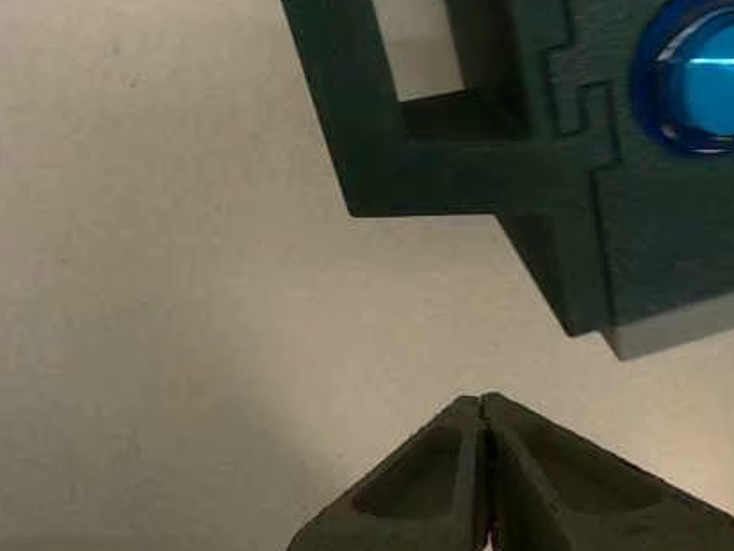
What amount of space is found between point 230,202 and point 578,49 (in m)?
0.126

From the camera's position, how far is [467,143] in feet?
0.471

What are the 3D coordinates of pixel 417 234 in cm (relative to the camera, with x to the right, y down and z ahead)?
(1.6, -1.3, 24.3)

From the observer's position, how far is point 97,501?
0.917 feet

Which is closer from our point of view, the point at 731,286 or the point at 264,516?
the point at 731,286

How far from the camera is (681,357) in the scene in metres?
0.274

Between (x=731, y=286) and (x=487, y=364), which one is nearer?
(x=731, y=286)

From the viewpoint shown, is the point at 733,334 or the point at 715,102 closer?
the point at 715,102

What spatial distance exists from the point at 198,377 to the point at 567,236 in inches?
5.88

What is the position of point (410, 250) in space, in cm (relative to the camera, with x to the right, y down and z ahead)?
(1.4, -0.8, 24.6)

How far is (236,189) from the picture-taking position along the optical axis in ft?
0.760

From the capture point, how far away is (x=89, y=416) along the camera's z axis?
0.263 metres

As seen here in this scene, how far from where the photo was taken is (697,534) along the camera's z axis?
0.260 ft

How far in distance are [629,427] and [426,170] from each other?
0.185 meters

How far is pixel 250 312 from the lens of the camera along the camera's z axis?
0.251 meters

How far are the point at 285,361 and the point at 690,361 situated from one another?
5.77 inches

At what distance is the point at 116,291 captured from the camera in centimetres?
24.4
